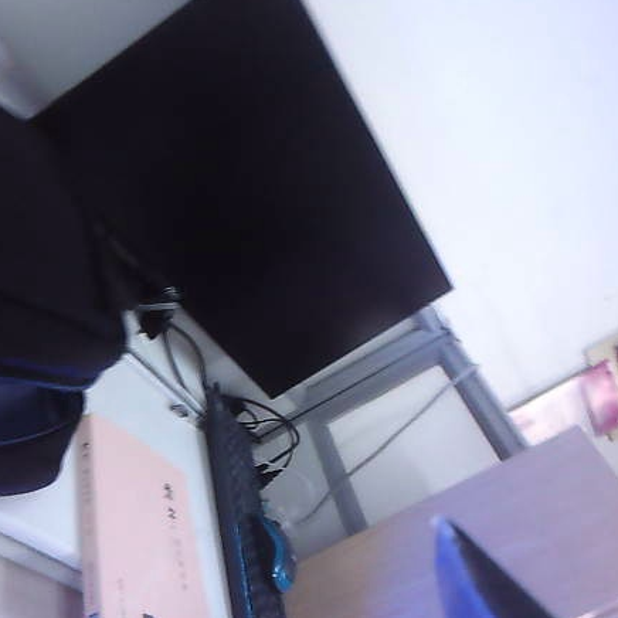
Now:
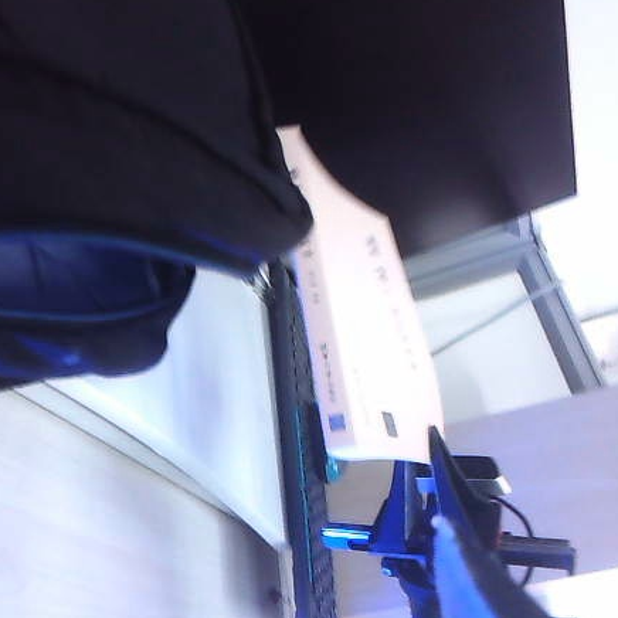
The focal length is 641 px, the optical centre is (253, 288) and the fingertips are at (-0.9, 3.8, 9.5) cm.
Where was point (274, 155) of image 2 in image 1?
[109, 299]
